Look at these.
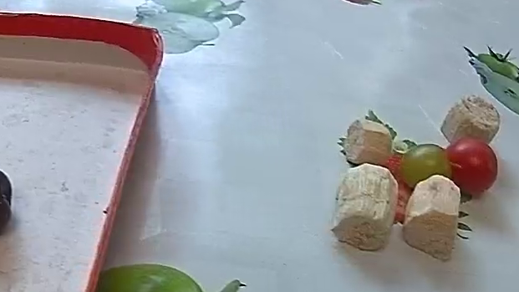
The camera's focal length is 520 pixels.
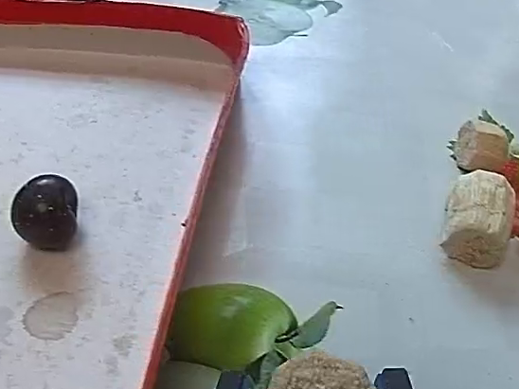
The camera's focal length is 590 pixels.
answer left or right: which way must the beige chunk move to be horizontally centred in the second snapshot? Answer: left
